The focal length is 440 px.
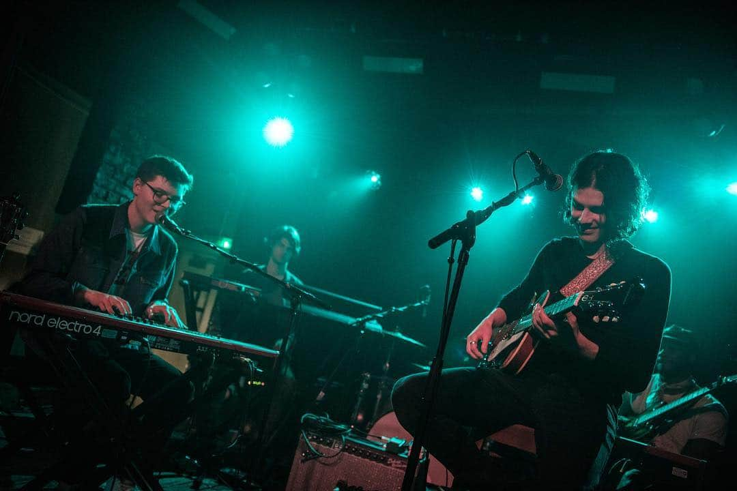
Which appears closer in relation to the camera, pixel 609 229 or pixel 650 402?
pixel 609 229

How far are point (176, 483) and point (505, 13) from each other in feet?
17.9

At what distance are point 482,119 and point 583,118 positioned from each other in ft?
4.48

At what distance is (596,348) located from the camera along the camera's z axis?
2.22 meters

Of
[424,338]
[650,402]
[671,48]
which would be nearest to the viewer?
[671,48]

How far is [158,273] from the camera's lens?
12.7ft

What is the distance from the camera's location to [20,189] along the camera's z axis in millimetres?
4516

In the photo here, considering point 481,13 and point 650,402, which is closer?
point 481,13

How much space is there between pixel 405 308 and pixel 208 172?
4484 mm

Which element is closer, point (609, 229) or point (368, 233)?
point (609, 229)

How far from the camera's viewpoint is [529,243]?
8070 mm

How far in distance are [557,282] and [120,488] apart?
3185 mm

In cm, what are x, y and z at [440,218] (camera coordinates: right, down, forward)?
(143, -53, 868)

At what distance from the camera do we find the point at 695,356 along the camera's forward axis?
5.61 metres

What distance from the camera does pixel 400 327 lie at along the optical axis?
835 cm

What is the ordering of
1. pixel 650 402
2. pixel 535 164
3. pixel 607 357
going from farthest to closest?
pixel 650 402
pixel 535 164
pixel 607 357

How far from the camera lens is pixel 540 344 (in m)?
2.44

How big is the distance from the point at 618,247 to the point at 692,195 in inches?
195

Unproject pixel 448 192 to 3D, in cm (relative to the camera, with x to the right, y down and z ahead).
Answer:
(156, -103, 852)

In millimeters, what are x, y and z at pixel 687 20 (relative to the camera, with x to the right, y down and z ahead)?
(3071, -2171, 4215)

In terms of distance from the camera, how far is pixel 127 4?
513 centimetres

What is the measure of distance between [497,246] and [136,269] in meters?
6.40

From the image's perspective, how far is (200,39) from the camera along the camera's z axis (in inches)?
234
